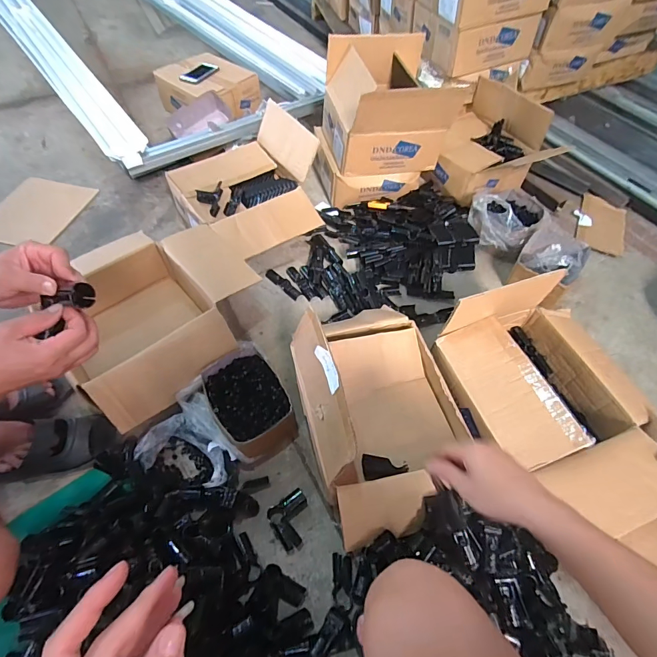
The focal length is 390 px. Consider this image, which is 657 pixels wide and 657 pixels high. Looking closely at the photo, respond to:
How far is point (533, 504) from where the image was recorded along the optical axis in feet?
1.330

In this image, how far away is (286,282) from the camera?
109.9cm

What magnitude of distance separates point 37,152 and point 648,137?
2225 mm

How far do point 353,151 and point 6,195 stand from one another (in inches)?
45.52

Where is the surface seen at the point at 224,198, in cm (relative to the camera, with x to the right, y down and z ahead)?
(-29.7, -36.9, 111.0)

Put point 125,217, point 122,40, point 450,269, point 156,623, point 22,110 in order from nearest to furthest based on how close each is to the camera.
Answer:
point 156,623, point 450,269, point 125,217, point 22,110, point 122,40

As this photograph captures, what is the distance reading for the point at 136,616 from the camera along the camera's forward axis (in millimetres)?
262

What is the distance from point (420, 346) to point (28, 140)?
161.0 cm

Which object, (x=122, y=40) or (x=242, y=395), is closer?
(x=242, y=395)

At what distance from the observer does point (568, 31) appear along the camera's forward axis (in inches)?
51.24

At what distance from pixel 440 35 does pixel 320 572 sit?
1.509 m

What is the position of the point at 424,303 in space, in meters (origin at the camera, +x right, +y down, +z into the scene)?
(0.262, -0.068, 1.066)

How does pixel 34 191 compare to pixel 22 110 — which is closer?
pixel 34 191

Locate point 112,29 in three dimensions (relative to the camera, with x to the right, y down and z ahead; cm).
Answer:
(-112.8, -156.0, 203.4)

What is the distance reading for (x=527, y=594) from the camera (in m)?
0.655

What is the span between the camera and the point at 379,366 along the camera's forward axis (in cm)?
83.5

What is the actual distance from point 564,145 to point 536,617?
4.548 feet

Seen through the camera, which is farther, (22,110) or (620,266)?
(22,110)

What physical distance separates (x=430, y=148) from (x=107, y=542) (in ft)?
4.013

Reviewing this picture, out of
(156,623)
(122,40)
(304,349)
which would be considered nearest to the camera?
(156,623)

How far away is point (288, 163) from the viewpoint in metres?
1.203

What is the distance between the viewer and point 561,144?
4.390 ft

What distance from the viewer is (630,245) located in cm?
121.5
